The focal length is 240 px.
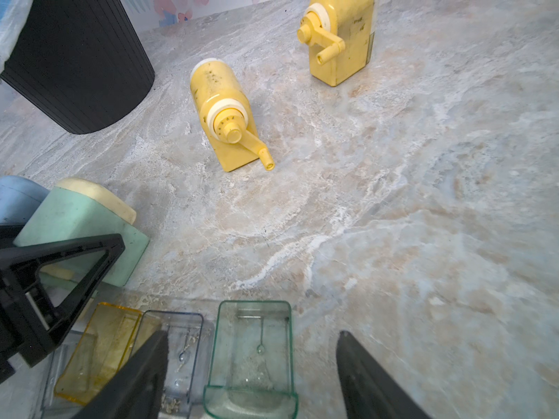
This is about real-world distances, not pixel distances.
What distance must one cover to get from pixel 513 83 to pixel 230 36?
1.322 ft

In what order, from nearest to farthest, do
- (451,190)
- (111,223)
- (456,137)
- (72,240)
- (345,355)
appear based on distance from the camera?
(345,355) → (72,240) → (111,223) → (451,190) → (456,137)

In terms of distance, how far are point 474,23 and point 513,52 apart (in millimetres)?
68

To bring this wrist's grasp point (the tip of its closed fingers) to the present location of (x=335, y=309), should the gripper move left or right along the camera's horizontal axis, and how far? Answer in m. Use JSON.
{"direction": "right", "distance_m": 0.049}

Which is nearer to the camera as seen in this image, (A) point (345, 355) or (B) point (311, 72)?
(A) point (345, 355)

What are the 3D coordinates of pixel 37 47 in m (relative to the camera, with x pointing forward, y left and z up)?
(0.246, 0.283, 0.177)

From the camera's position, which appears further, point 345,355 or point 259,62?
point 259,62

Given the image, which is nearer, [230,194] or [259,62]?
[230,194]

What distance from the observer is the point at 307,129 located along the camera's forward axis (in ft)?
0.895

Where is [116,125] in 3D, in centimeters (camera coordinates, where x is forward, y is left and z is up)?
(34.7, 25.9, 12.4)

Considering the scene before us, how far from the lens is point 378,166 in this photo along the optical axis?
0.233 meters

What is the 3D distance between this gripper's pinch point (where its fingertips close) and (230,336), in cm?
9.7

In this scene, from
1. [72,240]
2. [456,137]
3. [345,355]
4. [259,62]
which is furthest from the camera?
[259,62]

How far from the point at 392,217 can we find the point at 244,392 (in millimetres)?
168

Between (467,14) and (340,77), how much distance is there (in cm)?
18.7

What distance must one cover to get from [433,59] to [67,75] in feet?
1.489

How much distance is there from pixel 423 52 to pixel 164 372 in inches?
15.17

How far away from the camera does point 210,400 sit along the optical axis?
159mm

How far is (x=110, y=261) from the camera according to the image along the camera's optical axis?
179 millimetres

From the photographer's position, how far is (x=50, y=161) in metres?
0.335

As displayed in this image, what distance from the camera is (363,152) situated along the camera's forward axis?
244 mm

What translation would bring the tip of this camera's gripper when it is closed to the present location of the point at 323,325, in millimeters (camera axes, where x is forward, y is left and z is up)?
(79, -40, -27)

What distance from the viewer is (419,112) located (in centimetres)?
25.7

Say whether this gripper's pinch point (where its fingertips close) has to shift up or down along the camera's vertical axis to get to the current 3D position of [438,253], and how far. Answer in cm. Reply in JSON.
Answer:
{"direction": "up", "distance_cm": 2.0}

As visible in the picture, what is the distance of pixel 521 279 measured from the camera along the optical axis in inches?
6.79

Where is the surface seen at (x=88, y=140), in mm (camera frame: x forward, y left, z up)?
(342, 302, 102)

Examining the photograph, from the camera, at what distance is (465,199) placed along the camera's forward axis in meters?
0.205
